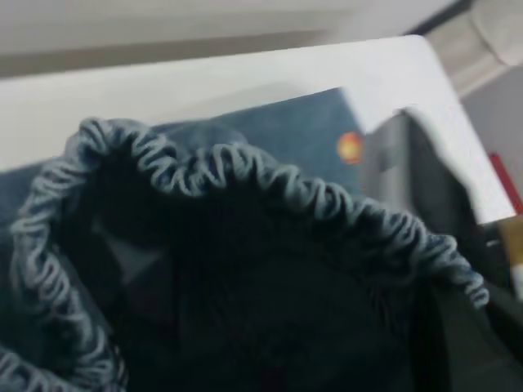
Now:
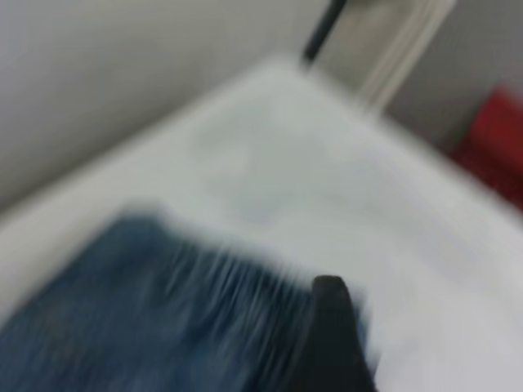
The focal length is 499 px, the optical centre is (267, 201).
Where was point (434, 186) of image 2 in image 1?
[491, 178]
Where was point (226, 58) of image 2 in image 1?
[361, 22]
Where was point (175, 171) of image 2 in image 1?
[353, 79]
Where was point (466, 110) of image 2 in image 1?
hidden
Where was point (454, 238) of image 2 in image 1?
[497, 217]
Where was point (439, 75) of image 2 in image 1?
hidden
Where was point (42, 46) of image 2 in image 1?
out of view
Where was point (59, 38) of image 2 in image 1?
out of view
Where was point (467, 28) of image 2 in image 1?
[501, 91]
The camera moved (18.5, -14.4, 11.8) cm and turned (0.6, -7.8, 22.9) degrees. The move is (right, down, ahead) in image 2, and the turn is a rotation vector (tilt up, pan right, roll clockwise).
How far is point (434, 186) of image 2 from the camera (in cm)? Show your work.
Match in image 1: (491, 178)
Lens distortion: small
Corrected for the turn = (491, 178) rotated by (-0.6, 7.8, -22.9) degrees = (548, 76)
Disparity in x = 548 − 434 = 114 px
Pixels from centre = 548 − 267 = 281 px
Depth = (focal length × move right − pixels from centre × move ahead) / disparity = (499 × 18.5 − 281 × 11.8) / 114 = (9231.5 − 3315.8) / 114 = 5915.7 / 114 = 51.9 cm
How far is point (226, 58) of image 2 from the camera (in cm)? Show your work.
Match in image 1: (361, 22)
Lens distortion: small
Corrected for the turn = (361, 22) rotated by (-0.6, 7.8, -22.9) degrees = (352, -13)
Disparity in x = 352 − 226 = 126 px
Pixels from centre = 352 − 267 = 85 px
Depth = (focal length × move right − pixels from centre × move ahead) / disparity = (499 × 18.5 − 85 × 11.8) / 126 = (9231.5 − 1003) / 126 = 8228.5 / 126 = 65.3 cm
